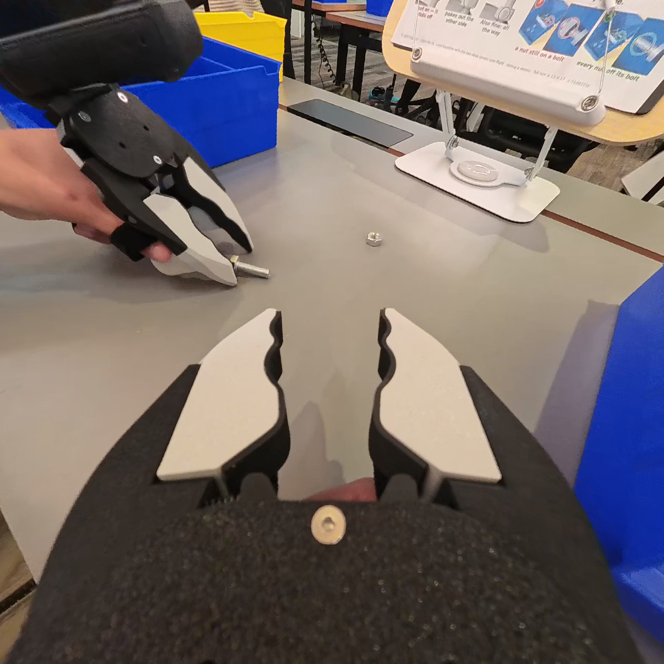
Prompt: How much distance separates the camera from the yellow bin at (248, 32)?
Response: about 22.0 in

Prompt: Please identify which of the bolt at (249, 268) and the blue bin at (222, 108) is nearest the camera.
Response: the bolt

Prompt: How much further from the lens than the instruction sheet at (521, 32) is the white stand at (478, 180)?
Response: about 5.5 in

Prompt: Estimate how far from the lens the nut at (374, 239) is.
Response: about 12.9 in

